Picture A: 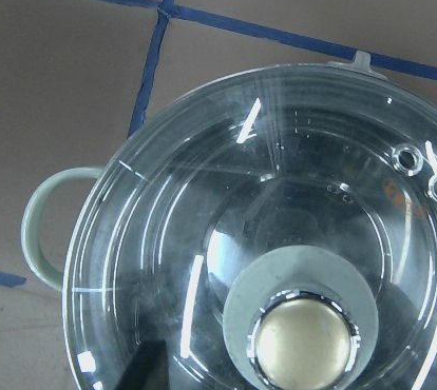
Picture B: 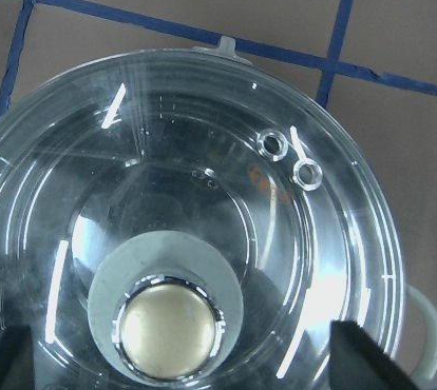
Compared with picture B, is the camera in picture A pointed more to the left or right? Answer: Left
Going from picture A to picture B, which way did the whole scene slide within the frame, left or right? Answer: Left
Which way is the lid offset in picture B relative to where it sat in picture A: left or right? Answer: Left
